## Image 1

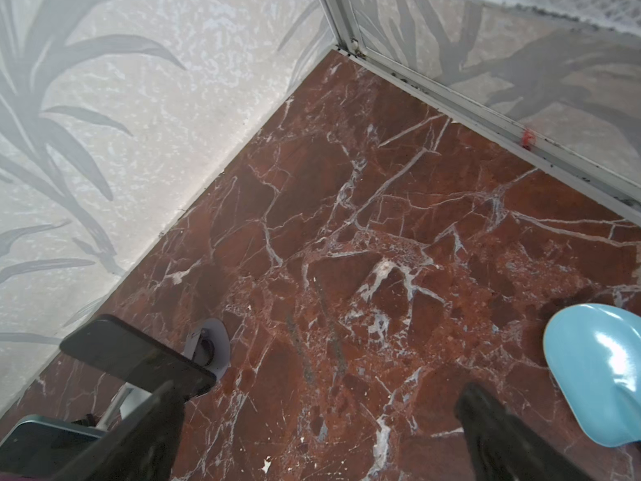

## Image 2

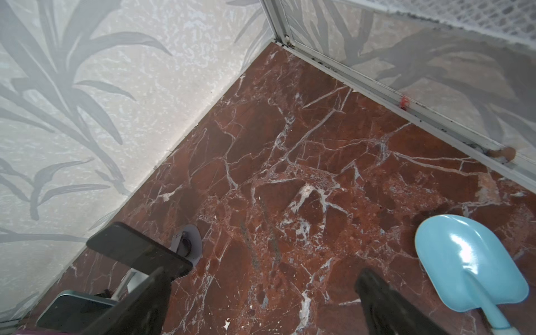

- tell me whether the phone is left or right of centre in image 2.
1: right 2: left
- 2
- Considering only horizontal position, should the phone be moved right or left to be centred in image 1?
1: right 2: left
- 1
